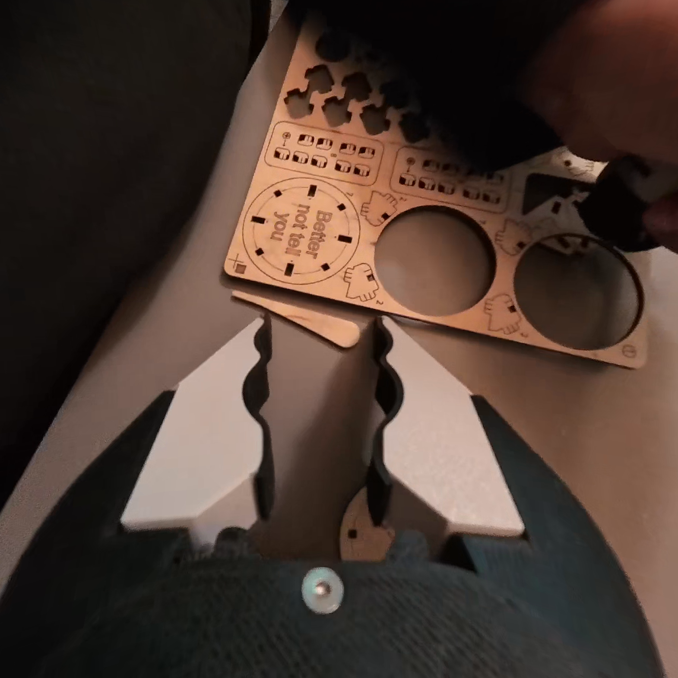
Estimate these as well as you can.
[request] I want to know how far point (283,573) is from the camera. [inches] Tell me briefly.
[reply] 2.0 in.
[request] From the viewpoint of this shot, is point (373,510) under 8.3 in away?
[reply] Yep.
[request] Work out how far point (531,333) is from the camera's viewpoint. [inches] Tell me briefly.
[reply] Depth: 5.9 in.
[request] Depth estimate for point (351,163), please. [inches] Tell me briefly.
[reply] About 6.6 in.
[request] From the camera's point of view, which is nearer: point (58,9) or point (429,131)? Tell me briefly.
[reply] Point (58,9) is nearer.
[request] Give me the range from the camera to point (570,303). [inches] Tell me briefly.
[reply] I'd say 6.2 in.
